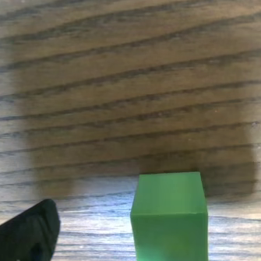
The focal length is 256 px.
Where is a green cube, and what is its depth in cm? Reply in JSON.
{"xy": [169, 219], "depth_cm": 8.6}
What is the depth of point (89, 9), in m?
0.092
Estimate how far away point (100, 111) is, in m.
0.104
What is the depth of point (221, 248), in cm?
12.4
